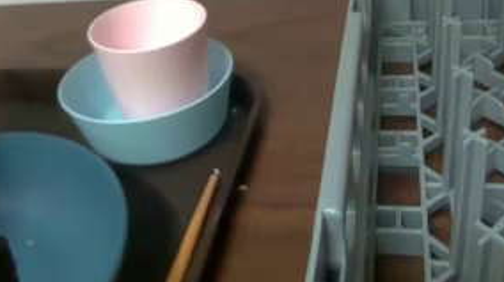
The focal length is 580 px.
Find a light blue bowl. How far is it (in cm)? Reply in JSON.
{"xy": [157, 139], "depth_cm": 36.3}
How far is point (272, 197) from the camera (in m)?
0.350
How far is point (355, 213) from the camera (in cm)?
23.6
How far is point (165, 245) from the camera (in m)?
0.323
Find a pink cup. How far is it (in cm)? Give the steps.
Pixel: (137, 73)
Opposite edges: (103, 72), (206, 38)
Size in pixels = sqrt((206 - 103)^2 + (72 - 38)^2) = 108 px
True size ≈ 6.7 cm
Depth = focal length * true size / size in pixels = 580 * 6.7 / 108 = 36.0 cm
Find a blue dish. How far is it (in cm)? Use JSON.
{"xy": [18, 185], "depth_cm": 33.4}
